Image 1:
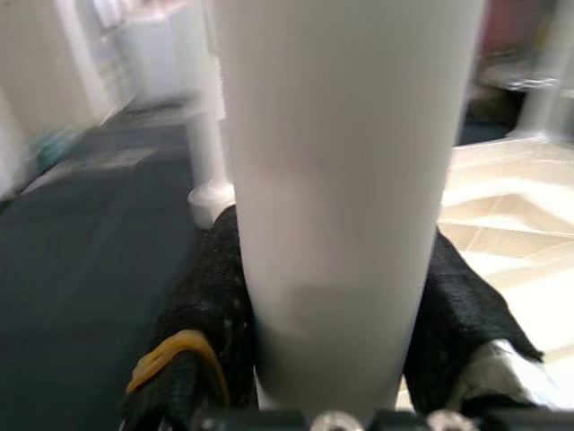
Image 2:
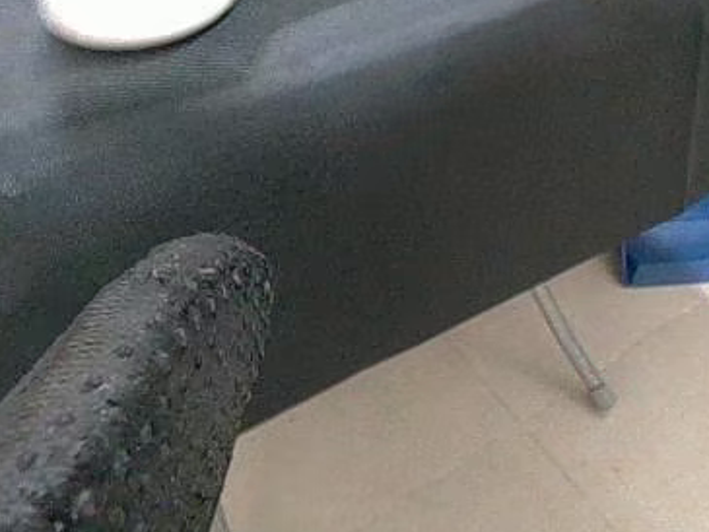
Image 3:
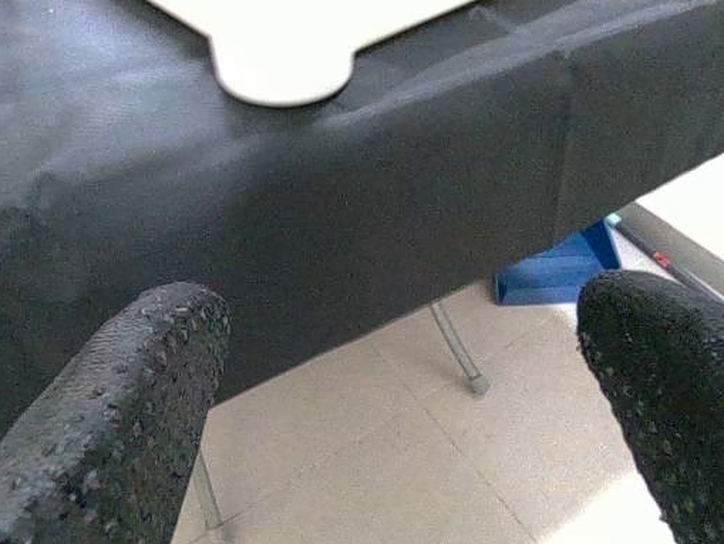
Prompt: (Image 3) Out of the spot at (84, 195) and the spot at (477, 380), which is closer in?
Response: The spot at (84, 195)

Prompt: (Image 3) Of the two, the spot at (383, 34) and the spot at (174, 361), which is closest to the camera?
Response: The spot at (174, 361)

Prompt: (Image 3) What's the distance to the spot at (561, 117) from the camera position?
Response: About 274 millimetres

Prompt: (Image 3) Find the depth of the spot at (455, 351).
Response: About 937 millimetres

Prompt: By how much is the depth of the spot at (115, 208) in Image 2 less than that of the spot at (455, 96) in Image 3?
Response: 37 millimetres

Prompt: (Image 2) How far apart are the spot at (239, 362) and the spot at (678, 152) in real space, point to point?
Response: About 250 millimetres

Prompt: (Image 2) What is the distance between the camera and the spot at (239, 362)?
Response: About 92 millimetres

